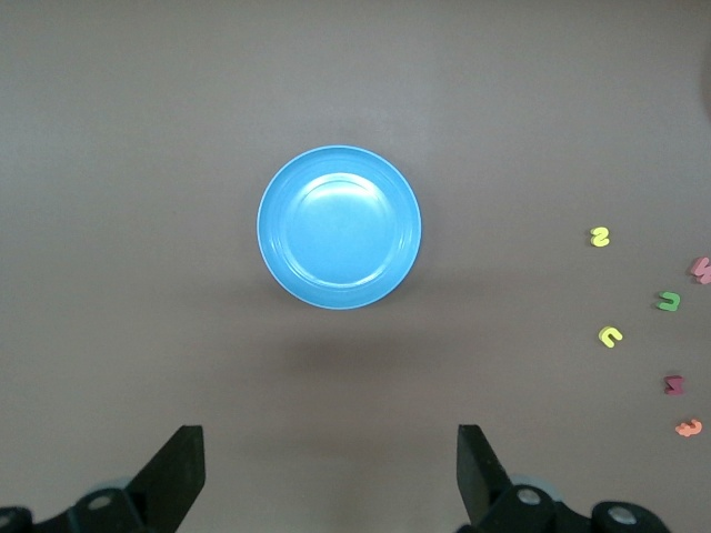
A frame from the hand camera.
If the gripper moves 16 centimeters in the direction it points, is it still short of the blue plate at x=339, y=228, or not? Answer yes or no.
Yes
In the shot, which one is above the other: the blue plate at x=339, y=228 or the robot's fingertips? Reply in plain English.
The blue plate at x=339, y=228 appears above the robot's fingertips in the shot.
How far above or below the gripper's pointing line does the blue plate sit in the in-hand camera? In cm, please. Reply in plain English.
About 8.3 centimeters up.
